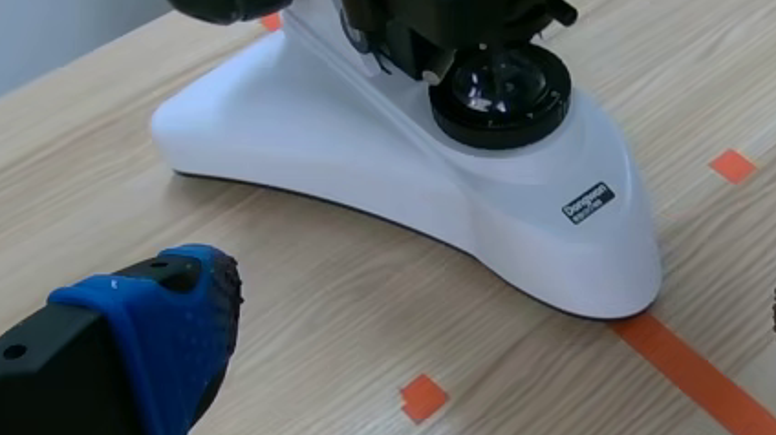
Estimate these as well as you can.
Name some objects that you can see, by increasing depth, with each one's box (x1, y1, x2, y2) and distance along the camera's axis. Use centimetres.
1. orange tape: [401, 375, 448, 424], 33.4 cm
2. orange tape: [710, 150, 756, 185], 39.5 cm

